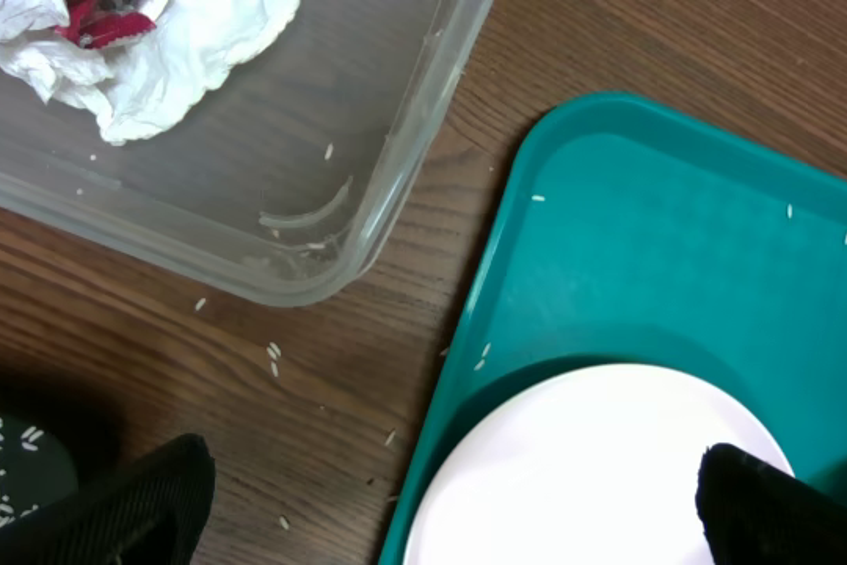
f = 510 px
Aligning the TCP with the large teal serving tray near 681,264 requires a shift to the right.
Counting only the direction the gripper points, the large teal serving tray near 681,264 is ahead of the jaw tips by 15.6 cm.
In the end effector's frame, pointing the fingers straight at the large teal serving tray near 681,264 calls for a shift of 10.9 cm right and 2.8 cm down.
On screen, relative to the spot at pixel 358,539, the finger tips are higher.
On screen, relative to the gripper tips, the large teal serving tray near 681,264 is higher.
